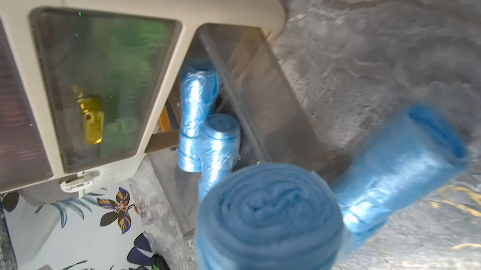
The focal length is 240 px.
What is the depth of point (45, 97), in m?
0.135
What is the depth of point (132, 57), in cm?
14.5
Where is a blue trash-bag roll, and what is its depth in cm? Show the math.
Location: (220, 132)
Endpoints: (200, 156), (238, 158)
Size in the image = sqrt((238 - 200)**2 + (158 - 156)**2) = 38 px
Actual size ~ 3.7 cm
Distance from the camera = focal length * actual size / size in the image = 240 * 3.7 / 38 = 23.4 cm
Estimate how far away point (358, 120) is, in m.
0.164
